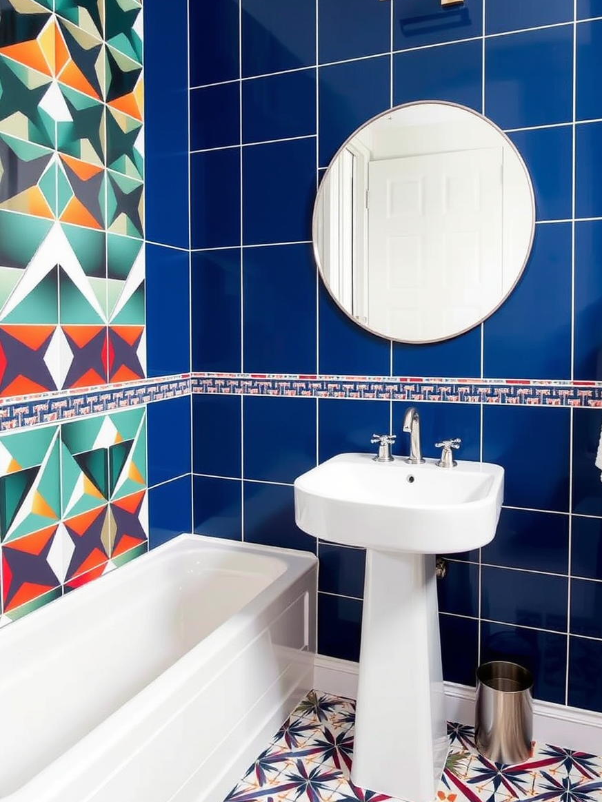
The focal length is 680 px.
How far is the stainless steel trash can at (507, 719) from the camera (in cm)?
198.1
